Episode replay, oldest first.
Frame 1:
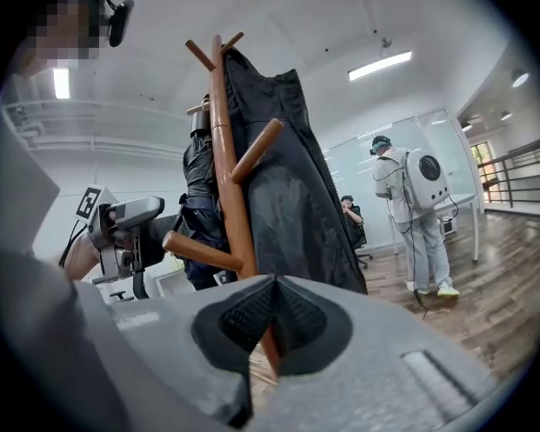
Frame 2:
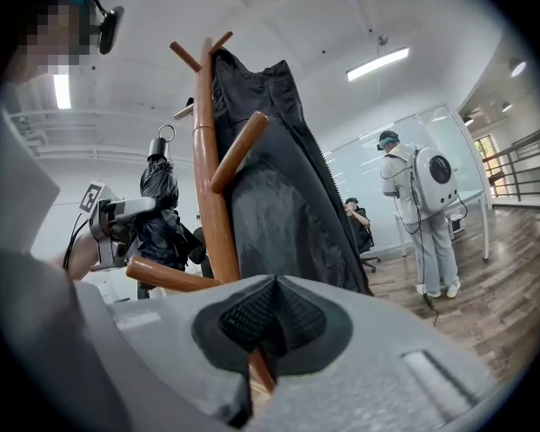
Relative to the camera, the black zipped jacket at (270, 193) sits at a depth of 0.13 meters.
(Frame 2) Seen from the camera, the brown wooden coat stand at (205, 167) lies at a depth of 0.15 meters.
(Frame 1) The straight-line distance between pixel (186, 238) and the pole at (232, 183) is 0.09 meters.
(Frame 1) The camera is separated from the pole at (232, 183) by 0.17 meters.
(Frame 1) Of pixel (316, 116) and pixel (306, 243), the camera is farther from pixel (316, 116).
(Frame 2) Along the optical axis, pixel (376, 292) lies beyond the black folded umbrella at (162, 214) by 1.07 meters.
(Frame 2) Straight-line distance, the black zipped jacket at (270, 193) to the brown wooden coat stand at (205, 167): 0.09 meters.
